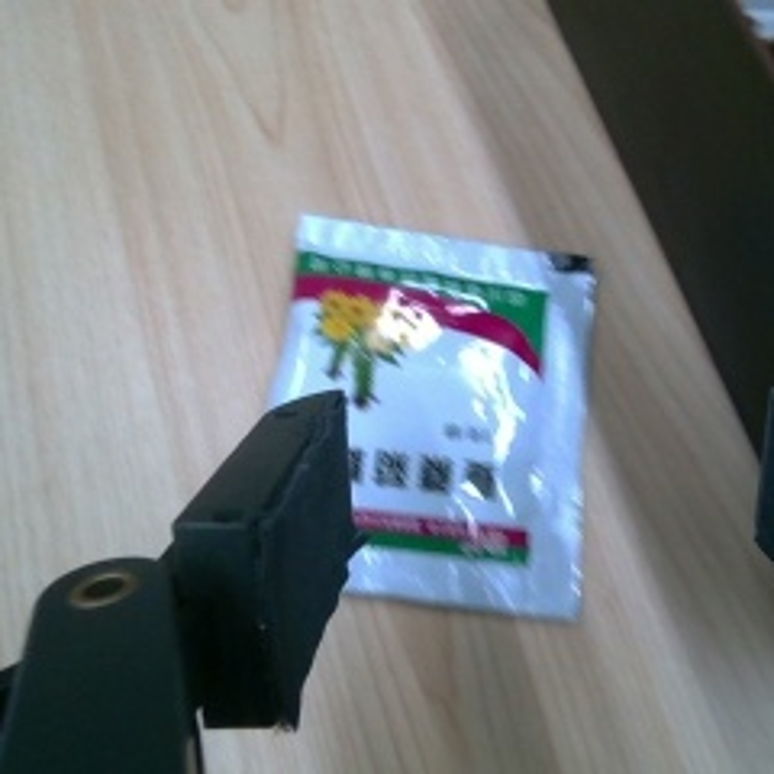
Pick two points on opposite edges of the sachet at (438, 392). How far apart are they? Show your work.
Real size: about 8.4 cm
Endpoints: (412, 602), (457, 241)
Apparent size = sqrt((457 - 412)^2 + (602 - 241)^2) = 364 px
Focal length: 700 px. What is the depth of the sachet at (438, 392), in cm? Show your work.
Depth = focal length * real size / apparent size = 700 * 8.4 / 364 = 16.2 cm
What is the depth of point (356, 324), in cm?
16.1
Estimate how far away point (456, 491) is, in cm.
14.8
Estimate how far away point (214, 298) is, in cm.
16.4
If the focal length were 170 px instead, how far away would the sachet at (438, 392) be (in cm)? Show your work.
Depth = focal length * real size / apparent size = 170 * 8.4 / 364 = 3.9 cm
